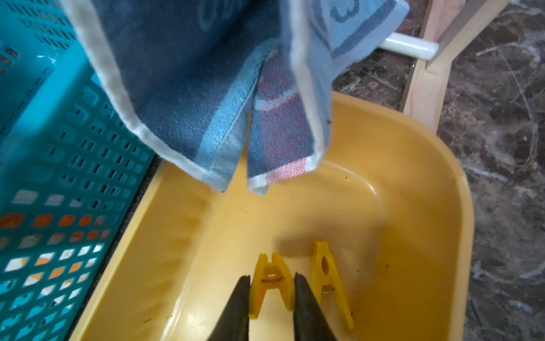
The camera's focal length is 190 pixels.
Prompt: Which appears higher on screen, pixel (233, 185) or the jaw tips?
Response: pixel (233, 185)

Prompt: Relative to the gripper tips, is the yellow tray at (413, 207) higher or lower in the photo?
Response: higher

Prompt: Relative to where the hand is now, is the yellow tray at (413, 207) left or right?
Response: right

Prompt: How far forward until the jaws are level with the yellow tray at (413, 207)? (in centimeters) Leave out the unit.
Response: 3.9

